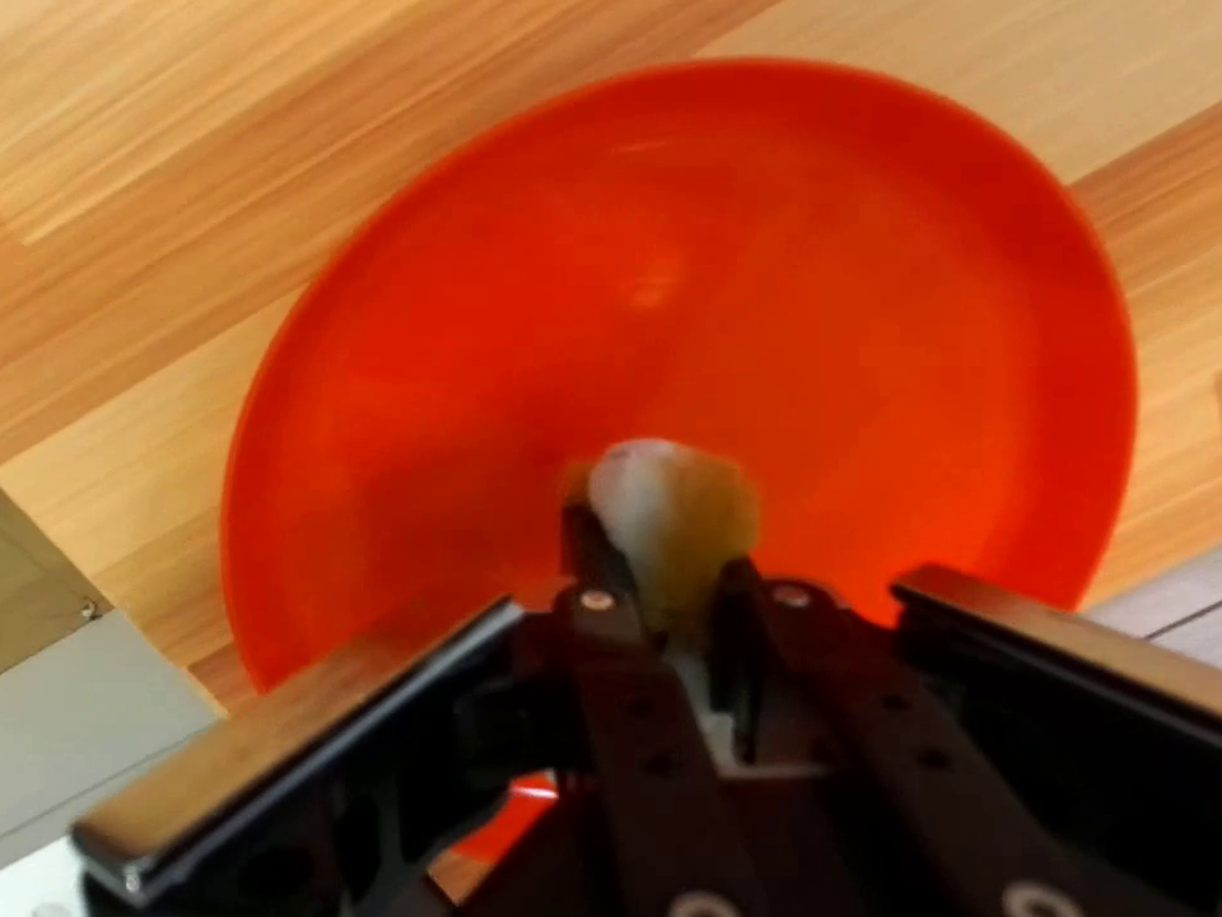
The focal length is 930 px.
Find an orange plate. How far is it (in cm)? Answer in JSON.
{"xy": [886, 255], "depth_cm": 17.7}
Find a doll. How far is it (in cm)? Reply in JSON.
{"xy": [670, 515], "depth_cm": 15.2}
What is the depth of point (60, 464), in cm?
18.2
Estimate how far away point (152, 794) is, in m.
0.091
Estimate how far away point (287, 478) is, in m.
0.181
